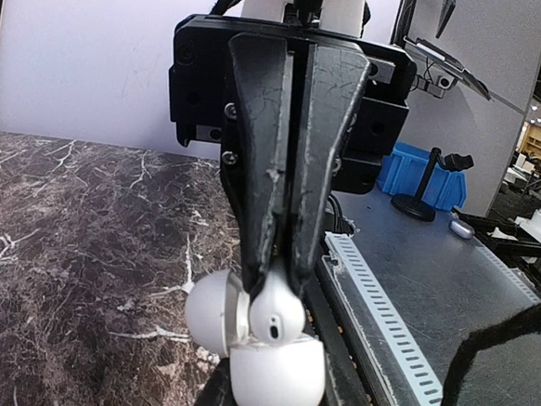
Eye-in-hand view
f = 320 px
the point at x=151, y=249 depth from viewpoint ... 35.4 cm
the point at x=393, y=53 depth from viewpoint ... 11.4 cm
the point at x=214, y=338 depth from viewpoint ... 7.3 cm
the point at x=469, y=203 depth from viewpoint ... 119.6 cm
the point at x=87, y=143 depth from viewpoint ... 60.5 cm
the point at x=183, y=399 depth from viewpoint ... 6.7 cm
